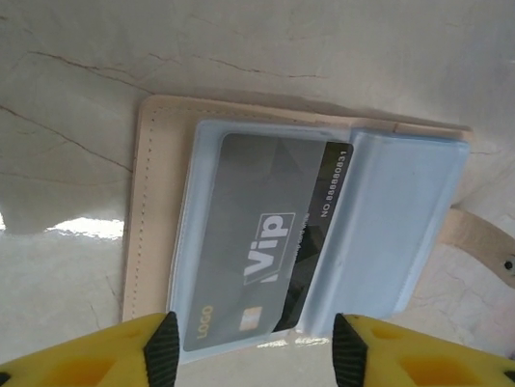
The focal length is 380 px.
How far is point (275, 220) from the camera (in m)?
0.135
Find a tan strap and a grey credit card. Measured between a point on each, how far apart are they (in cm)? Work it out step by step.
Tan strap: pixel (490, 248), depth ≈ 19.3 cm
Grey credit card: pixel (263, 238), depth ≈ 13.6 cm
Gap in the image plane ≈ 11.9 cm
Depth gap = 19.3 - 13.6 = 5.7 cm
Straight-line distance = sqrt(gap in the image plane^2 + depth gap^2) = sqrt(11.9^2 + 5.7^2) = 13.2 cm
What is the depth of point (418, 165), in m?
0.158
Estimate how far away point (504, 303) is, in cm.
29.4
